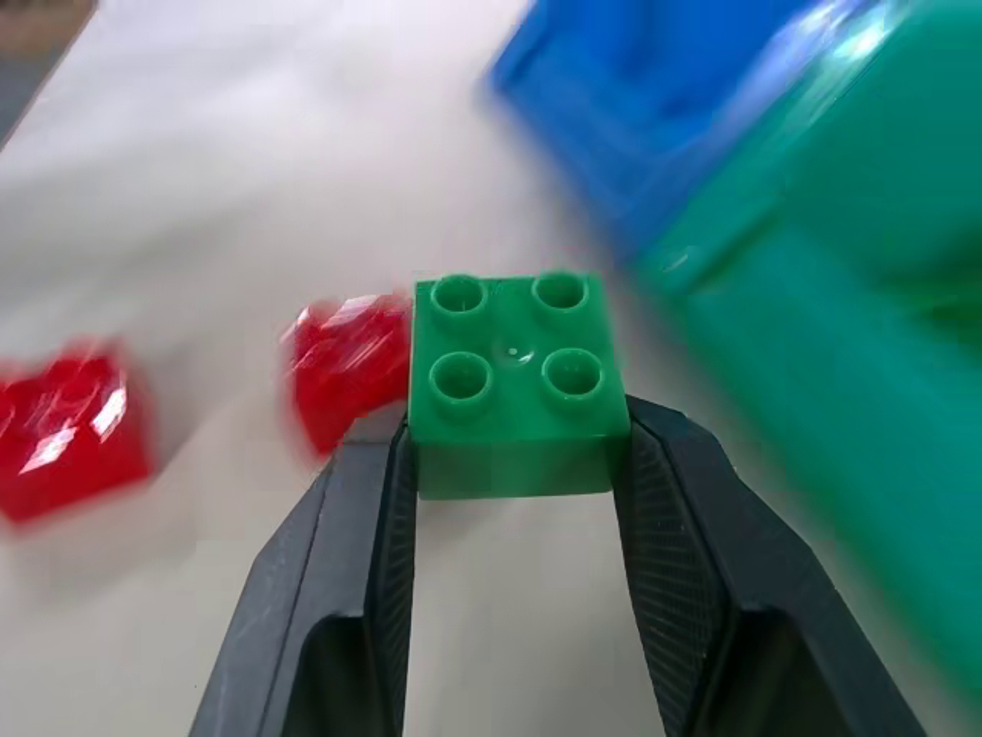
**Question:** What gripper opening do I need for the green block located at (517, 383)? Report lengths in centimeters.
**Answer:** roughly 3.1 cm

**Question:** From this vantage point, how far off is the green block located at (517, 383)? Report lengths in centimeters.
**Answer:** Somewhere near 8.9 cm.

